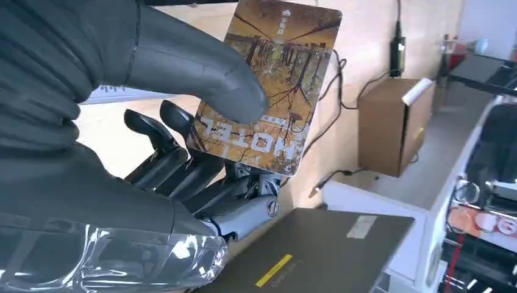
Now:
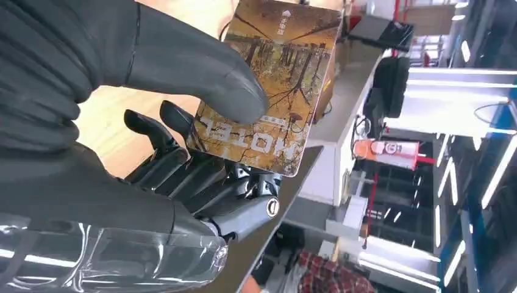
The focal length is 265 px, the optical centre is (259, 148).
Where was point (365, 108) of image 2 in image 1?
[469, 167]
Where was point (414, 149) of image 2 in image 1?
out of view
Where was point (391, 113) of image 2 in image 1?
[505, 176]
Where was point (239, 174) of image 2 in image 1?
moved
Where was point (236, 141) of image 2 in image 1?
moved
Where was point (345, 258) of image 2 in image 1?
out of view
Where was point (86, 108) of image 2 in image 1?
[139, 143]
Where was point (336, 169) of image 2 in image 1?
[424, 244]
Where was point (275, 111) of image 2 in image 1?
moved
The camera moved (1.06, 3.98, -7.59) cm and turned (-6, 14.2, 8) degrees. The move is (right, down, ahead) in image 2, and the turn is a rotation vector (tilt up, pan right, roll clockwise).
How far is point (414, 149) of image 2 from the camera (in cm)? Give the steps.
Match in image 1: out of view, so can't triangulate
Depth by eye ≈ 77.6 cm
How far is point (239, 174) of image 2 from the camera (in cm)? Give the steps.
Match in image 1: it moved, so can't triangulate
Depth by eye ≈ 13.1 cm
